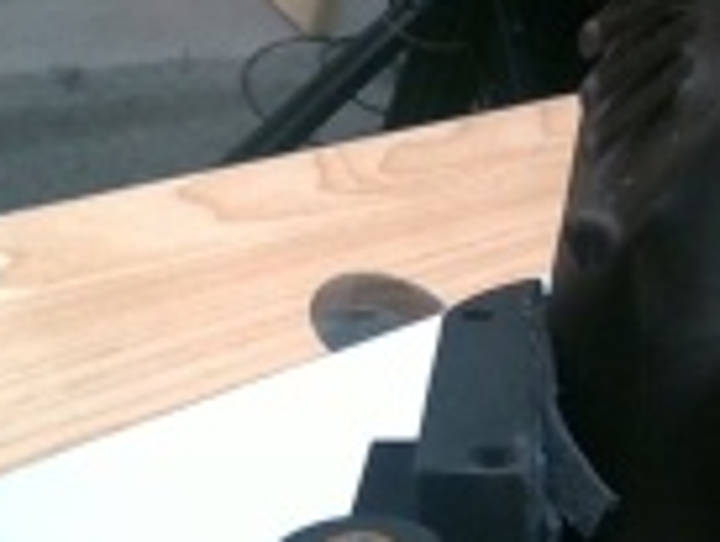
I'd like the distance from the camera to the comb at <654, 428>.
9.1 cm
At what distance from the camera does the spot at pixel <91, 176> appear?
152.7 cm
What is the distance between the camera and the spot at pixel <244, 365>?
33.1 cm
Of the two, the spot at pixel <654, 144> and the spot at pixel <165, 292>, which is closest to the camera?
the spot at pixel <654, 144>
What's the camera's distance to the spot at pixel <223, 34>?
188.8 cm
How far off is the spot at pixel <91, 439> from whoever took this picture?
29.5 cm
